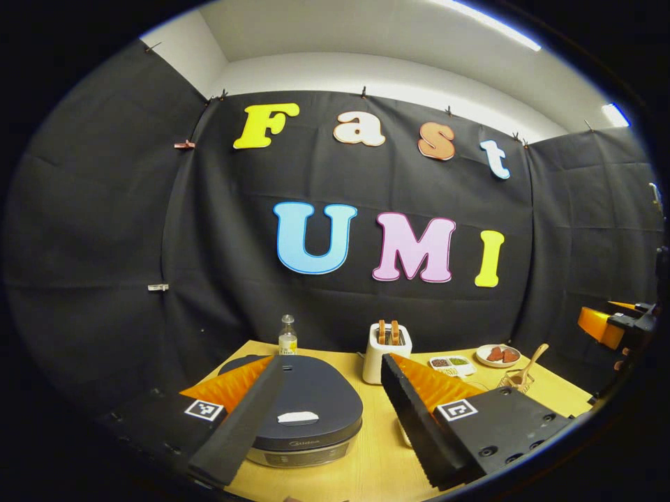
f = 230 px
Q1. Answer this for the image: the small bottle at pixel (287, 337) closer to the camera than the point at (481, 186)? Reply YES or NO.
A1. YES.

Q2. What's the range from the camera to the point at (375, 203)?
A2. 94 cm.

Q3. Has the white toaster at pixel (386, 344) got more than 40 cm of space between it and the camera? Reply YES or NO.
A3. YES.

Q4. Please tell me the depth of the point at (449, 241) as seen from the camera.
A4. 92 cm.

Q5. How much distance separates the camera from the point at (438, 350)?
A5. 87 cm.

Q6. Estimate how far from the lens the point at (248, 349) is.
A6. 73 cm.

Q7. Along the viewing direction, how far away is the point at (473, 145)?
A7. 98 cm.

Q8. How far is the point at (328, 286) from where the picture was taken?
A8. 90 cm.

